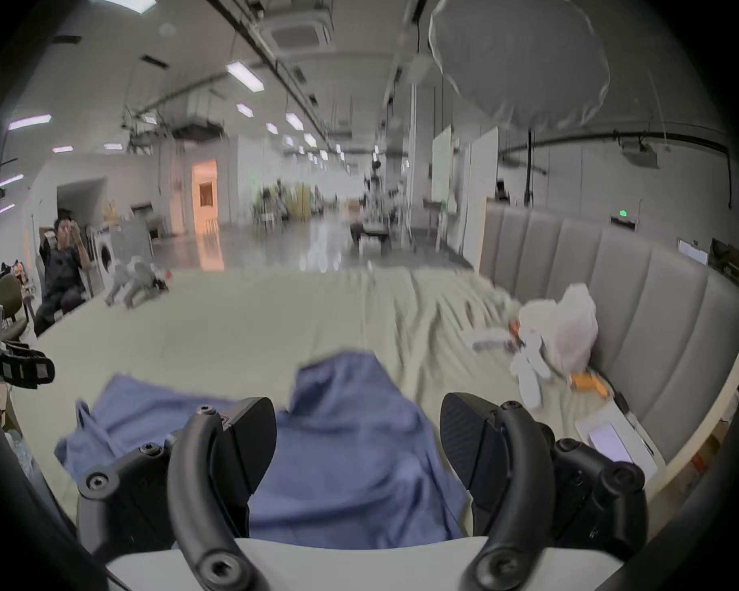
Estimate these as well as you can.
[request] Say the depth of the point at <178, 260>. Report lengths in m. Return JSON.
[reply] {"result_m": 3.16}
[request] Guess how far the point at <447, 119> is from the lens. Report lengths in m. Return JSON.
[reply] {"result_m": 4.54}
[request] Which is at a greater distance from the camera, the point at <299, 191> or the point at <443, 276>? Return JSON.
[reply] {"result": "point at <299, 191>"}
[request] How far apart, point to point, are the point at <178, 260> and the point at <447, 119>? Report lengths in m. Return JSON.
[reply] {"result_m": 6.84}
